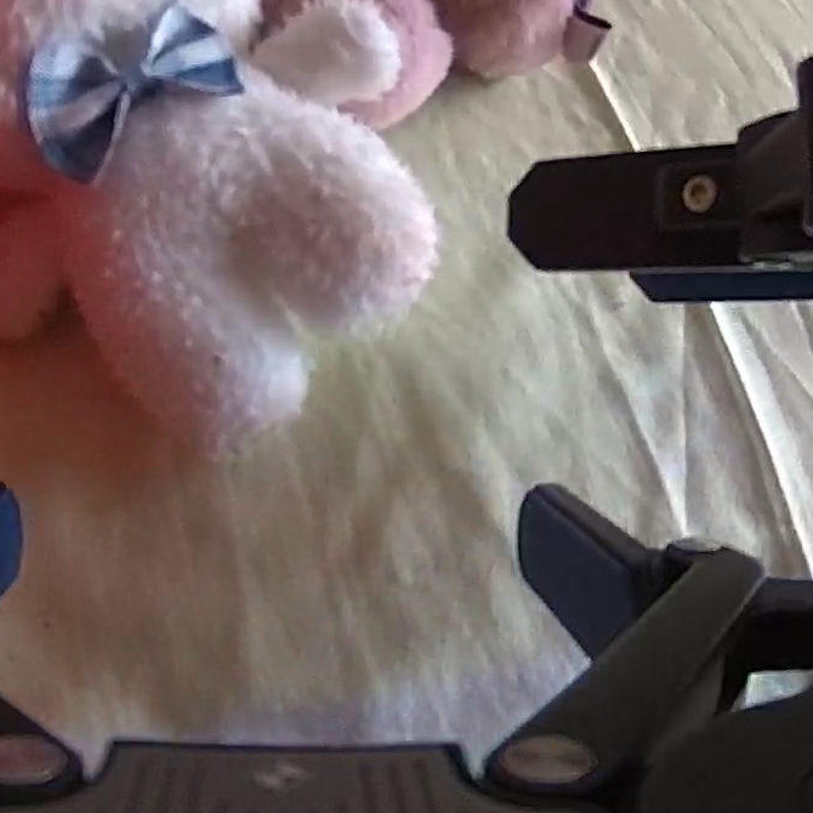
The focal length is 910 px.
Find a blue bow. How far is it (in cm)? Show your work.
Location: (79, 96)
Endpoints: (32, 134), (212, 27)
Size in pixels = sqrt((212 - 32)^2 + (134 - 27)^2) = 209 px
Physical size: about 4.0 cm
Distance = focal length * physical size / size in pixels = 910 * 4.0 / 209 = 17.4 cm
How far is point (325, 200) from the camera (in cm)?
16.2
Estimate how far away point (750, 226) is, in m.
0.11
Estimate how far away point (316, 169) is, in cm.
16.4
